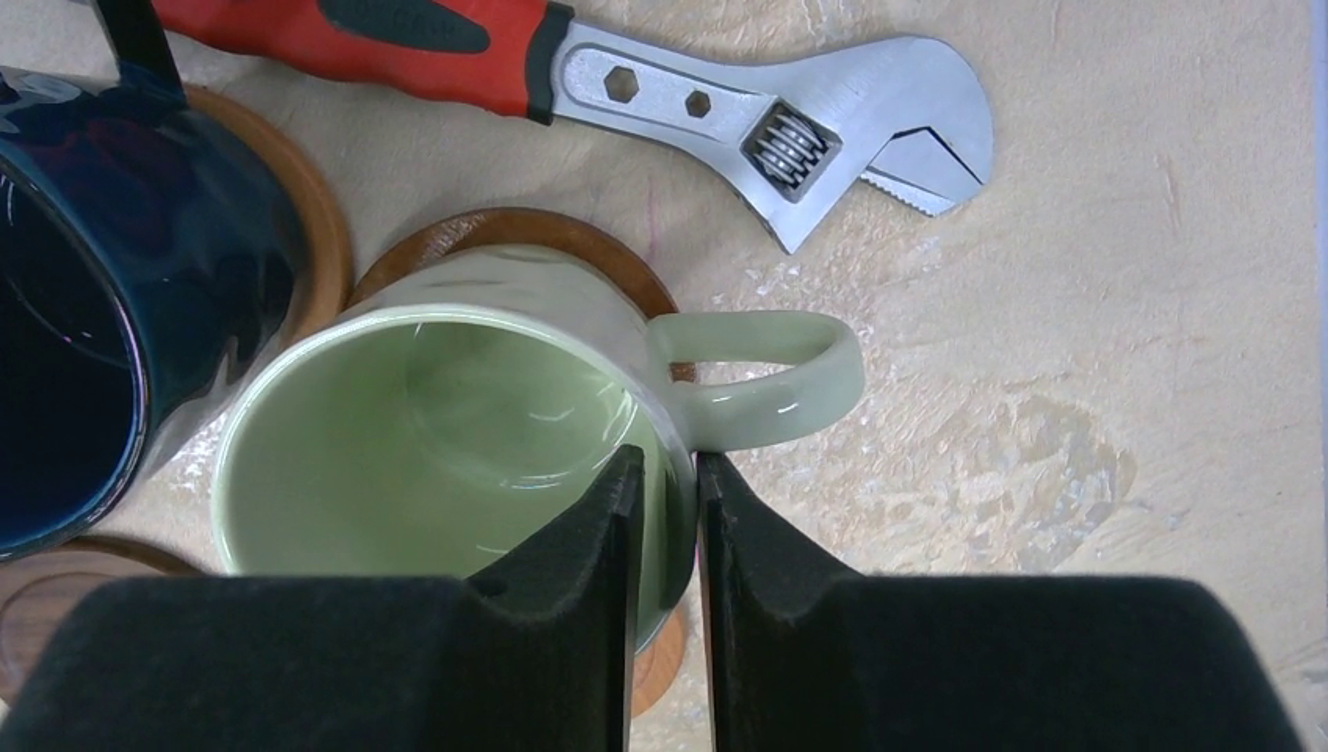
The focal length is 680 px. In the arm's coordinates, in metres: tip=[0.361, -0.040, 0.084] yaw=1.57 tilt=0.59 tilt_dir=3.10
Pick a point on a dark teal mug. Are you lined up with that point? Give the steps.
Dark teal mug: pixel (154, 249)
Going straight down, the gripper lands at: (669, 456)
Error right in the image ≈ -0.093 m
Error up in the image ≈ 0.047 m
Image right, in the arm's axes = (cos(yaw), sin(yaw)) = (cos(1.57), sin(1.57)) = (0.001, 1.000)
Image up, in the arm's axes = (-sin(yaw), cos(yaw)) = (-1.000, 0.001)
Move = error right · image right + error up · image up = -0.093 · (0.001, 1.000) + 0.047 · (-1.000, 0.001) = (-0.047, -0.093) m
New position = tip + move = (0.361, -0.040) + (-0.047, -0.093) = (0.314, -0.133) m
Length of the move = √((-0.047)² + (-0.093)²) = 0.104 m
Lined up (within 0.02 m)? 0.104 ≥ 0.02, so no
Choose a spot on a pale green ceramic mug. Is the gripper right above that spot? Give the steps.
Pale green ceramic mug: pixel (431, 426)
Going straight down, the gripper lands at: (669, 456)
Error right in the image ≈ -0.069 m
Error up in the image ≈ -0.011 m, after correcting for the viewing angle (in raw pixels, the point is above the landing spot)
Image right, in the arm's axes = (cos(yaw), sin(yaw)) = (cos(1.57), sin(1.57)) = (0.001, 1.000)
Image up, in the arm's axes = (-sin(yaw), cos(yaw)) = (-1.000, 0.001)
Move = error right · image right + error up · image up = -0.069 · (0.001, 1.000) + (-0.011) · (-1.000, 0.001) = (0.011, -0.069) m
New position = tip + move = (0.361, -0.040) + (0.011, -0.069) = (0.372, -0.109) m
Length of the move = √(0.011² + (-0.069)²) = 0.070 m
Lined up (within 0.02 m)? 0.070 ≥ 0.02, so no
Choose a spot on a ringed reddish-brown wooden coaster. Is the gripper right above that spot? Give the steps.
Ringed reddish-brown wooden coaster: pixel (47, 580)
Going straight down, the gripper lands at: (669, 456)
Error right in the image ≈ -0.208 m
Error up in the image ≈ -0.069 m
Image right, in the arm's axes = (cos(yaw), sin(yaw)) = (cos(1.57), sin(1.57)) = (0.001, 1.000)
Image up, in the arm's axes = (-sin(yaw), cos(yaw)) = (-1.000, 0.001)
Move = error right · image right + error up · image up = -0.208 · (0.001, 1.000) + (-0.069) · (-1.000, 0.001) = (0.069, -0.208) m
New position = tip + move = (0.361, -0.040) + (0.069, -0.208) = (0.430, -0.248) m
Length of the move = √(0.069² + (-0.208)²) = 0.219 m
Lined up (within 0.02 m)? 0.219 ≥ 0.02, so no
